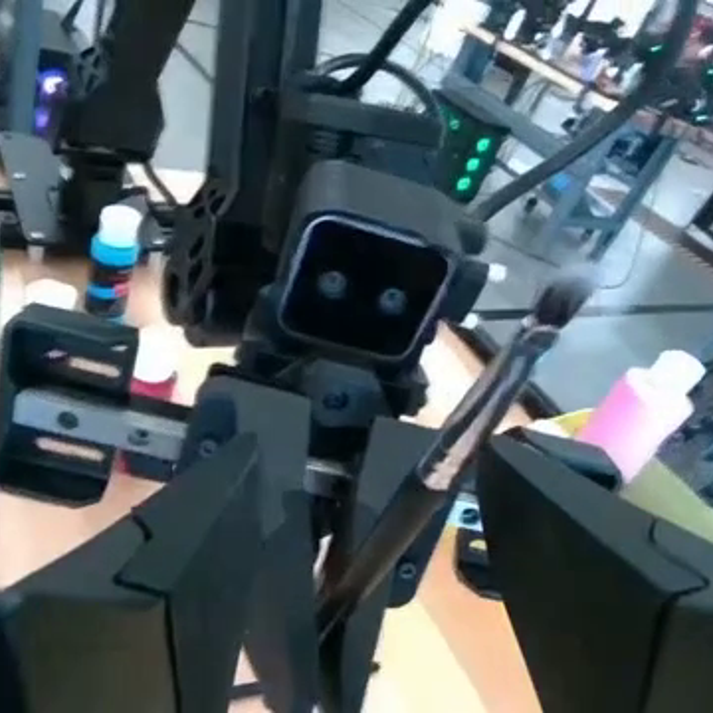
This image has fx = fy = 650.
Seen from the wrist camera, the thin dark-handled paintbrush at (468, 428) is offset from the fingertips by 0.010 metres to the right.
